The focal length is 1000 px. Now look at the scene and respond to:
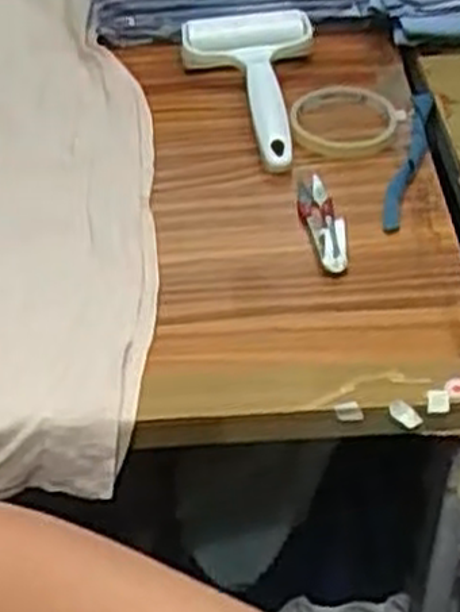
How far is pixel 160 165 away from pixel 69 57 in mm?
185

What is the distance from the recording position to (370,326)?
0.667 m

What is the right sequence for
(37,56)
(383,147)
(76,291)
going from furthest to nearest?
(37,56) > (383,147) > (76,291)

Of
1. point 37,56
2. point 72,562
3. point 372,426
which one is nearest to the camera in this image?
point 72,562

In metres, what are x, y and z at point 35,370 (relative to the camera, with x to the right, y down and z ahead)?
(-0.122, 0.040, 0.637)

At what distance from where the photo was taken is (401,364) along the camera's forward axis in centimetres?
64.0

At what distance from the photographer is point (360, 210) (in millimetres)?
741

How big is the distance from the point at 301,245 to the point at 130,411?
0.191 metres

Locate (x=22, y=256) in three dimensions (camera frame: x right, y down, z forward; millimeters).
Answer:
(-156, -38, 752)

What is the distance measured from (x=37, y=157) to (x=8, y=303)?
5.95 inches

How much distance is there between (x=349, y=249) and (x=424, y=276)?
5.6 centimetres

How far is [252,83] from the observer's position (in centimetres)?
81.5

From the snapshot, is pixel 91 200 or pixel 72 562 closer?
pixel 72 562

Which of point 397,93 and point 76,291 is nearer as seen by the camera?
point 76,291

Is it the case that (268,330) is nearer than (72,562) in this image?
No

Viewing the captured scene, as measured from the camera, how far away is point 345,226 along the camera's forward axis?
2.393 feet

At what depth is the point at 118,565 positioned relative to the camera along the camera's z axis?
351 millimetres

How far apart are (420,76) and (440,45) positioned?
50 mm

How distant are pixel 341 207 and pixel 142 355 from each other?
0.651 feet

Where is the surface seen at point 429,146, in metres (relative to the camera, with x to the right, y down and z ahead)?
(0.160, -0.128, 0.790)

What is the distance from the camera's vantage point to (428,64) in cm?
86.0

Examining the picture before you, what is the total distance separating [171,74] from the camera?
2.898ft

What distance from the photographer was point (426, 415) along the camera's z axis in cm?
62.1
